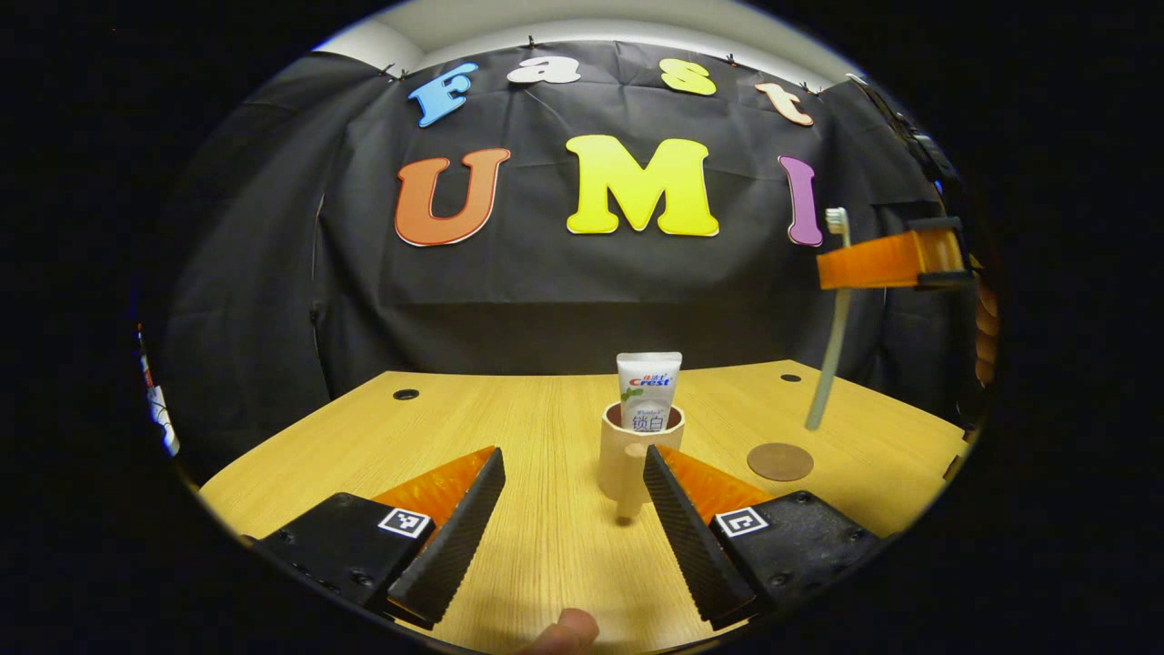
Q1. So the gripper opens to 0.09 m. Is the white toothpaste tube at (648, 369) too wide for it? True or false?
A1. False

Q2. So if the white toothpaste tube at (648, 369) were to go to where the beige cup at (624, 442) is, what's that move in the camera's left/right, up/down and forward/back? Answer in m. No need to be exact.
A2. Left 0.01 m / down 0.07 m / forward 0.02 m

Q3. Camera directions only: what left/right, up/down and forward/back move takes the beige cup at (624, 442) to the coaster at (777, 460)? Answer in m. No need to be exact.
A3. Right 0.20 m / down 0.08 m / forward 0.04 m

